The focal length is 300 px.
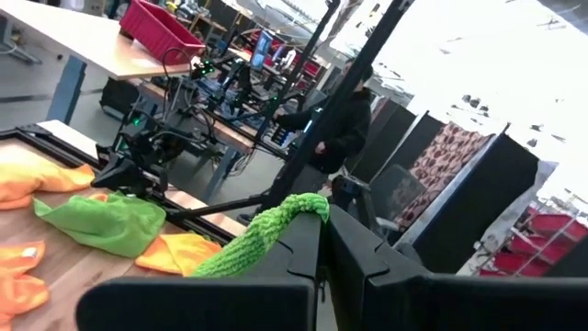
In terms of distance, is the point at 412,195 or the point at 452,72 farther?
the point at 452,72

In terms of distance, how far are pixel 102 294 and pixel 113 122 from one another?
3.613m

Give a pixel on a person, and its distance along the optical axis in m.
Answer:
(344, 130), 2.204 m

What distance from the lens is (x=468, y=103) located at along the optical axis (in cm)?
391.0

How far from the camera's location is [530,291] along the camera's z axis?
35mm

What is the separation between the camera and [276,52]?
421.1cm

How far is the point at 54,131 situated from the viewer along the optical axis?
95.7cm

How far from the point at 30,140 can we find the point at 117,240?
0.461 metres

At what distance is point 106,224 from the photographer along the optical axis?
27.25 inches

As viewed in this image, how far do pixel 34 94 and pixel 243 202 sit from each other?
304.9cm

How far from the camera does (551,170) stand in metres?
2.034

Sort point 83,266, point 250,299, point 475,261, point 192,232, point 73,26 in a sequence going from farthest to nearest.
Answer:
point 475,261, point 73,26, point 192,232, point 83,266, point 250,299

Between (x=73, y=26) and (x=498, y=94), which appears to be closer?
(x=73, y=26)

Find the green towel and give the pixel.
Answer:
(268,224)

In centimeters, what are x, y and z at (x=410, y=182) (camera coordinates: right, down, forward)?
(114.4, 14.3, 298.0)

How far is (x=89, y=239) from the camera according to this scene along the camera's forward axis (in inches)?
26.44

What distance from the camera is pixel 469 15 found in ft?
12.140

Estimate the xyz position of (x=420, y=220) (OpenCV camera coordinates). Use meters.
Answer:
(1.126, 0.471, 2.690)

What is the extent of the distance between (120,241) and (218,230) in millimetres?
301
